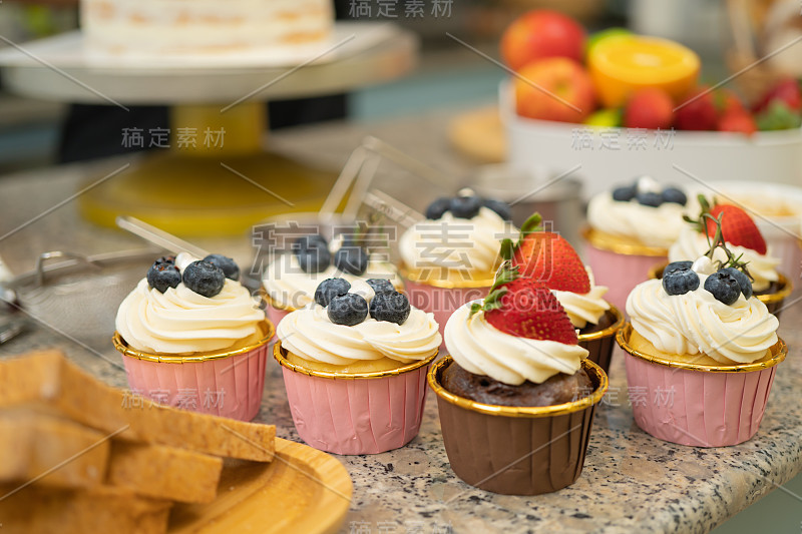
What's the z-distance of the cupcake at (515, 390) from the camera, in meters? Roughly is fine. 0.52 meters
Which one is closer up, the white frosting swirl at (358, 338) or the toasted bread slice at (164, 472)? the toasted bread slice
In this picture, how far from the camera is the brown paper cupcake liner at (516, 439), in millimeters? 518 millimeters
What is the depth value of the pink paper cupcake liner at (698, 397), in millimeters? 554 millimeters
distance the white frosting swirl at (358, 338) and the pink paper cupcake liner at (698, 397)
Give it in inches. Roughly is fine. 6 inches
